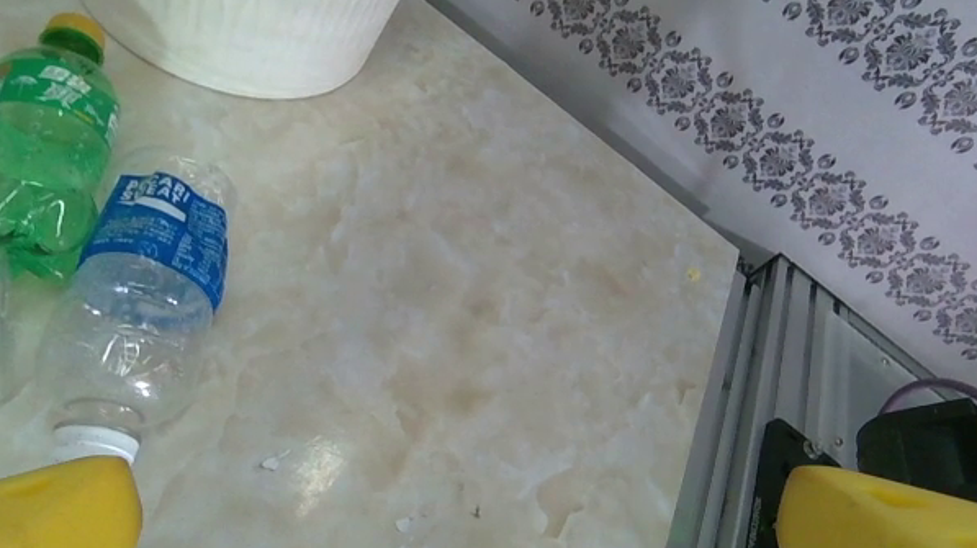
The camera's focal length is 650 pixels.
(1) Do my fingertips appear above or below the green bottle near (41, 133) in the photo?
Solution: below
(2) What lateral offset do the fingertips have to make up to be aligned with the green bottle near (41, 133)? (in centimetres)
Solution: left by 19 centimetres
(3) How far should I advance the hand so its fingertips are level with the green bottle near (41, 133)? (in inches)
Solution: approximately 9 inches
